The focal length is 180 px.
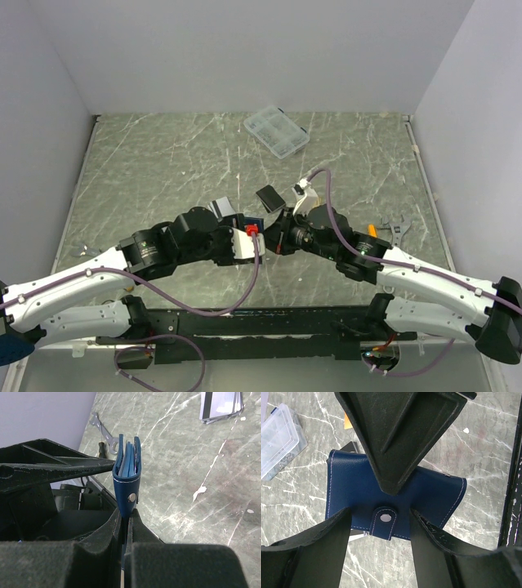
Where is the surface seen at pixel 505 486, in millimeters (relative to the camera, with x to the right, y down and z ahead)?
(180, -5, 280)

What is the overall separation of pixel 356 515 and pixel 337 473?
4.1cm

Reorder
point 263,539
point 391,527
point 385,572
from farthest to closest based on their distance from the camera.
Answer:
point 263,539 → point 385,572 → point 391,527

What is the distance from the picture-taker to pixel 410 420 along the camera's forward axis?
0.332 feet

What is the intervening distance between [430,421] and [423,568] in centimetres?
7.9

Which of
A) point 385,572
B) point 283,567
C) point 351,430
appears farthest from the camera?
point 351,430

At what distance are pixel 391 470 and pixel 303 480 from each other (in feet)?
1.402

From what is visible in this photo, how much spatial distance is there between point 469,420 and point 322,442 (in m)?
0.350

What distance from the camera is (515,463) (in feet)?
0.909

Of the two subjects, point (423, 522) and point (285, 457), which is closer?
point (423, 522)

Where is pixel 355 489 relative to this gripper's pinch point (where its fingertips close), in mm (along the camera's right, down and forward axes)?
(-18, -19, -10)

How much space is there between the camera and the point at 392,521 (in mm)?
150

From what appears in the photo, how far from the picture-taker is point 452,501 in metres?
0.136

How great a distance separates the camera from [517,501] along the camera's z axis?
27.1 centimetres

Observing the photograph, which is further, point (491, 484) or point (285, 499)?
point (285, 499)

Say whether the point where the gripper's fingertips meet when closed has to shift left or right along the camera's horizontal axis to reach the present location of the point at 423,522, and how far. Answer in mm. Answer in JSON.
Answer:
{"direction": "right", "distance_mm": 29}

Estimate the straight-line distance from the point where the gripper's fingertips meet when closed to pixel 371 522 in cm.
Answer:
1.3

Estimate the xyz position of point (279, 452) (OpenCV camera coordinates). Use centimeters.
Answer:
(-30.3, -10.1, 46.7)

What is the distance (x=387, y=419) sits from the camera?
102mm

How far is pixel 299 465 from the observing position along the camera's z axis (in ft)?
1.588

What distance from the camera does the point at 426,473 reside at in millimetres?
130

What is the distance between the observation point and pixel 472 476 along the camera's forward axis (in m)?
0.301

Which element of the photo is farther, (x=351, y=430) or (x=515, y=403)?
(x=351, y=430)

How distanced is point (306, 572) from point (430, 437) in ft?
0.297

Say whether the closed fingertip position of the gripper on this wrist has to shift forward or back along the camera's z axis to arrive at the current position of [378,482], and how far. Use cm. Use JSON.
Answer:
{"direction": "back", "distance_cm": 1.9}

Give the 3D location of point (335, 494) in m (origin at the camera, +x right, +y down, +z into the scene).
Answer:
(-0.046, 0.004, 0.143)

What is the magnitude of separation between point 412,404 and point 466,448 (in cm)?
24.5
